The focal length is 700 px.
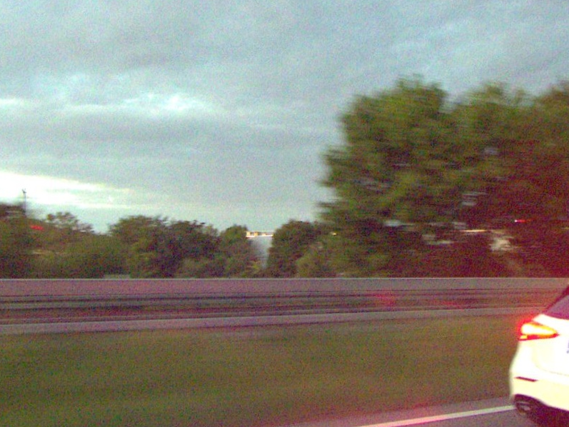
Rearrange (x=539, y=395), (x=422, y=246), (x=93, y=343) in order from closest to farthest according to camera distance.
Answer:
1. (x=539, y=395)
2. (x=93, y=343)
3. (x=422, y=246)

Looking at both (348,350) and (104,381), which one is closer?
(104,381)

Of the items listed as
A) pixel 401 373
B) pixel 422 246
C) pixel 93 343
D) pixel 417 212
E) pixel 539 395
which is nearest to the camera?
pixel 539 395

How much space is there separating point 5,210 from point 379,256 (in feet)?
75.1

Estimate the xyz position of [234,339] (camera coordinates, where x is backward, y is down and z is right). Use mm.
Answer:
(-8657, 1510, -634)

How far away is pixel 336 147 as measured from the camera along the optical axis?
3256 centimetres

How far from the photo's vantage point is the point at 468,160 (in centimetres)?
2812

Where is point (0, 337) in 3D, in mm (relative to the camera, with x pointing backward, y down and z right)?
(-6597, 1162, -2789)

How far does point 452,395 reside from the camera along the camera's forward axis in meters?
4.99

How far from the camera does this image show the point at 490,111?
29.4 meters

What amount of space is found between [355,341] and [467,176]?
63.3 ft

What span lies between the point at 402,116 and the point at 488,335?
957 inches

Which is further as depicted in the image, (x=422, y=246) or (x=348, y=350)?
(x=422, y=246)

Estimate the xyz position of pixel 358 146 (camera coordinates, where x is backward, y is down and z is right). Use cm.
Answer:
(-2954, -260, 296)

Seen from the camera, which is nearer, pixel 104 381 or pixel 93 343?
pixel 104 381

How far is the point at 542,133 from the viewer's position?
29.2 m

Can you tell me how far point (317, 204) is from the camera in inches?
1309

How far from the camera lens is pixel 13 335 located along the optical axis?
23.0 feet

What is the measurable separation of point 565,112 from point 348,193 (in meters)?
12.0

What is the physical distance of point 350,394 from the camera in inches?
272

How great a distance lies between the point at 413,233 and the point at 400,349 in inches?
844

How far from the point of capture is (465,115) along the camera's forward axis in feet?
99.2

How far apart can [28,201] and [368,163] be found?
857 inches
